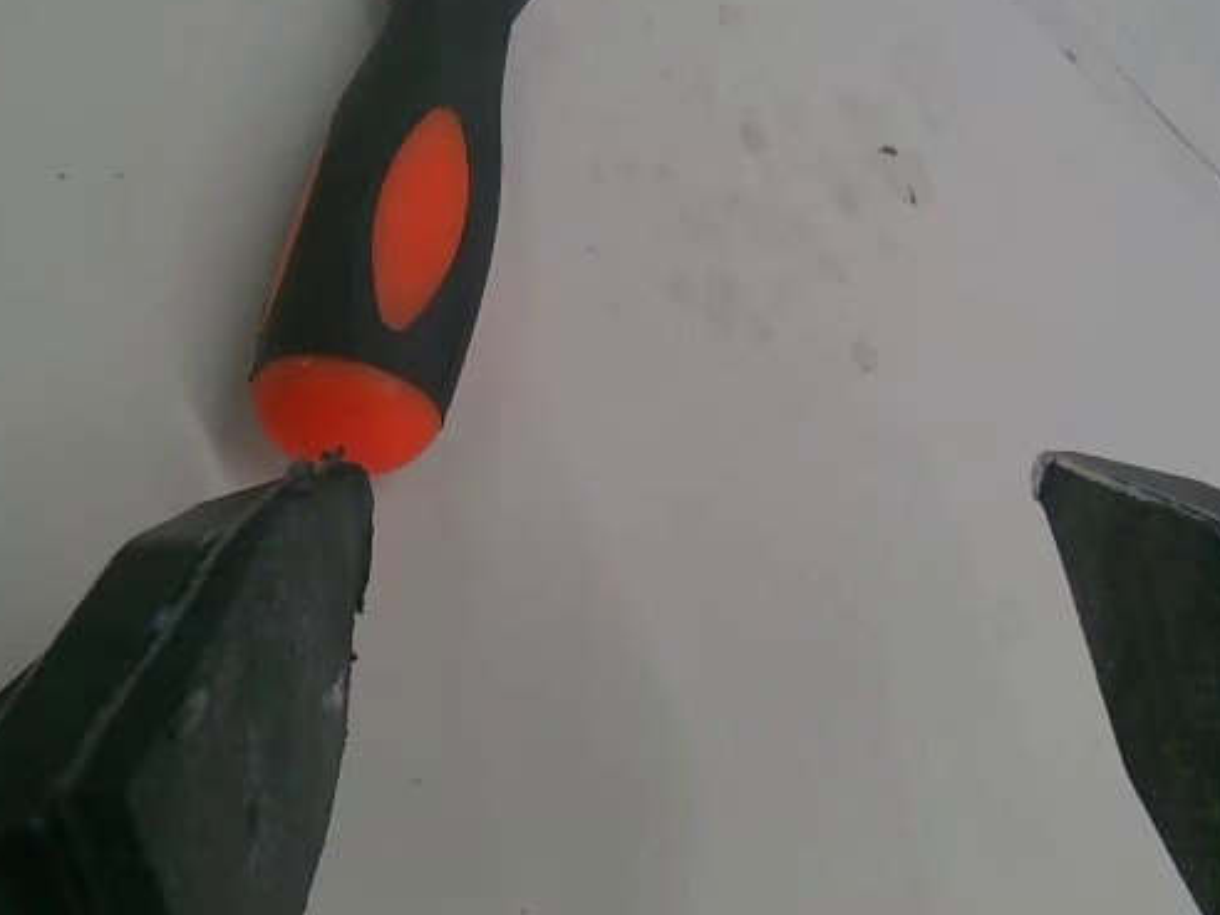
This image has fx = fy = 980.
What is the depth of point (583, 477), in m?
0.151
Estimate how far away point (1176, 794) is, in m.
0.075
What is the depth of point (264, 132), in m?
0.145
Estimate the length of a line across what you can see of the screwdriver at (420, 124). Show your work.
Actual span: about 2.2 cm
Opposite edges: (341, 101), (500, 148)
Span in pixels = sqrt((500 - 341)^2 + (148 - 101)^2) = 166 px
